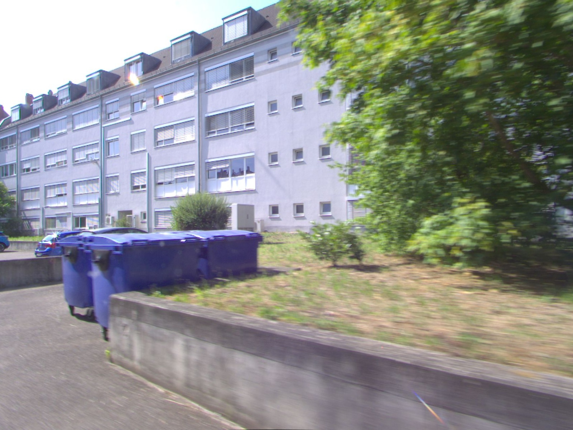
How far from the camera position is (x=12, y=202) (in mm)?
37051

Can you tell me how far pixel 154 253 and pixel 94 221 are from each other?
30.7 meters

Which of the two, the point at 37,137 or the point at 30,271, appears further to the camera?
the point at 37,137

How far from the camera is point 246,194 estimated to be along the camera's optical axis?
22397 mm

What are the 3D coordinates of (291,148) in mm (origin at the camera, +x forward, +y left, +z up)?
(20863, -267, 3769)

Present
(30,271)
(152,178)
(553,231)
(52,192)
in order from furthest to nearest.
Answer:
(52,192), (152,178), (30,271), (553,231)

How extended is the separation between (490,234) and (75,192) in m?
36.3

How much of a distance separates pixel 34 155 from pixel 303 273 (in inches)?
1651

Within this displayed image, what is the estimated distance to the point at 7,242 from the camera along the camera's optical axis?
2448 centimetres

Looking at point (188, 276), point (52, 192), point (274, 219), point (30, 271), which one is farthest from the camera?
point (52, 192)

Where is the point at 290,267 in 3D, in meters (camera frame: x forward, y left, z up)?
(6.26, -0.08, -0.90)

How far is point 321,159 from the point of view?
19.9m

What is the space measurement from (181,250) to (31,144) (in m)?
42.1

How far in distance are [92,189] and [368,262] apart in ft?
102

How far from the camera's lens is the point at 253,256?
5697mm

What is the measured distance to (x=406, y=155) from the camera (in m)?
6.31

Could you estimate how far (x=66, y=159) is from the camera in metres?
33.4

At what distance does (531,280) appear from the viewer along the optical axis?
455 cm

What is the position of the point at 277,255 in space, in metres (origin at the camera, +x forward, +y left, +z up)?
(8.70, 0.23, -0.97)

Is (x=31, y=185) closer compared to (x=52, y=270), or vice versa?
(x=52, y=270)

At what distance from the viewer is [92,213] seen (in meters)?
30.9

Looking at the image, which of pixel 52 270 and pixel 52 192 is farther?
pixel 52 192

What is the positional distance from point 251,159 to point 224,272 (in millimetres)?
21574
